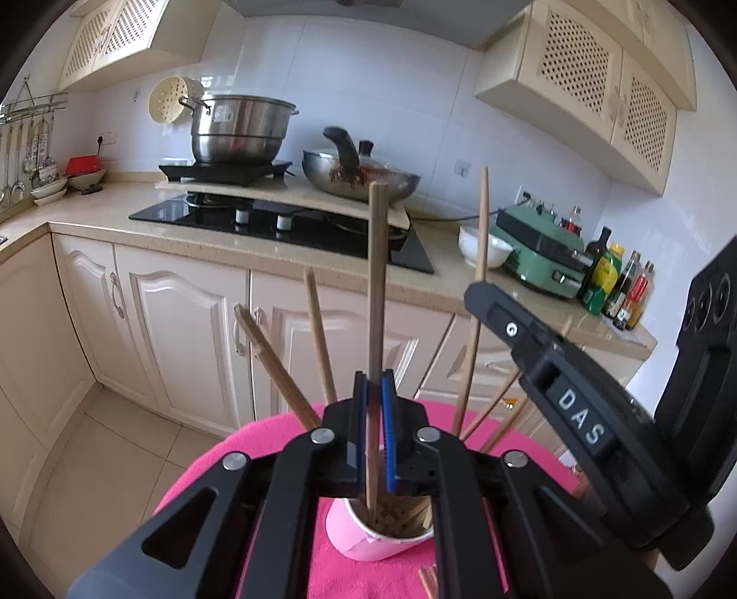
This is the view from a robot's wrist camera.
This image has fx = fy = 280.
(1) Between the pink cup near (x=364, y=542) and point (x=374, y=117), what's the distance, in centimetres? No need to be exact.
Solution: My estimate is 105 centimetres.
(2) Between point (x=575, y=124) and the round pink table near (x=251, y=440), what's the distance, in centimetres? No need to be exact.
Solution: My estimate is 106 centimetres.
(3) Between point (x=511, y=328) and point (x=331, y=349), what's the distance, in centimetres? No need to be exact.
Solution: My estimate is 50 centimetres.
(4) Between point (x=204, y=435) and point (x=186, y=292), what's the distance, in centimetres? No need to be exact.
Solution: My estimate is 63 centimetres.
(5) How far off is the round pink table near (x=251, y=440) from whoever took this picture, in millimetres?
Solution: Roughly 272 millimetres from the viewpoint.
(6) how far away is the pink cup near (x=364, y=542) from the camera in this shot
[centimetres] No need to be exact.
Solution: Roughly 14 centimetres.
